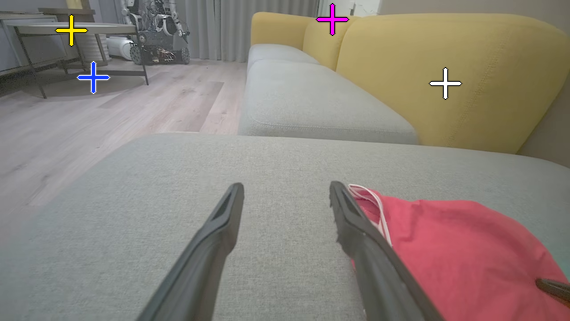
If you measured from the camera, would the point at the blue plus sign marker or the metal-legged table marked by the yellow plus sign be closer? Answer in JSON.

{"answer": "metal-legged table marked by the yellow plus sign"}

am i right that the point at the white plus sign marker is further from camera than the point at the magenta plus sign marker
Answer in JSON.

{"answer": false}

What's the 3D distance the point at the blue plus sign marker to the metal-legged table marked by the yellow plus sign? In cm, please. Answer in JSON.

{"answer_cm": 75.0}

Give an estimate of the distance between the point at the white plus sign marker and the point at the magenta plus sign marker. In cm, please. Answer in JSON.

{"answer_cm": 148.7}

